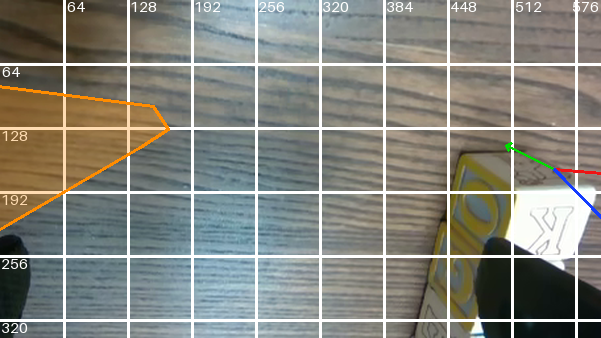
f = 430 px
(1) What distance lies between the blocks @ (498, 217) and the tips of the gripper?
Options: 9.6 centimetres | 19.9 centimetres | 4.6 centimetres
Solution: 9.6 centimetres
